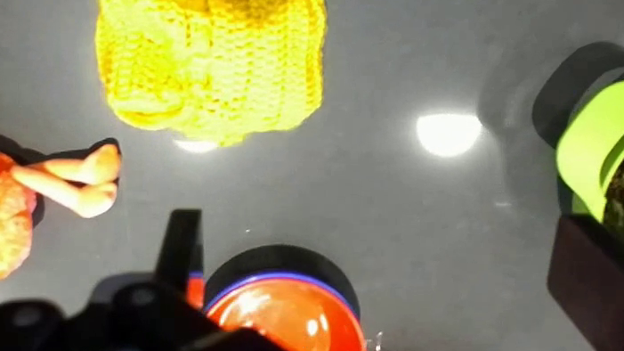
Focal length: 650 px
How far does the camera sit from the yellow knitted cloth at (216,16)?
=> around 43.0 centimeters
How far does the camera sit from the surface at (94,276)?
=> around 52.8 centimeters
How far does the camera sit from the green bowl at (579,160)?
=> around 46.0 centimeters
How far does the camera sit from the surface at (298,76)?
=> around 46.3 centimeters
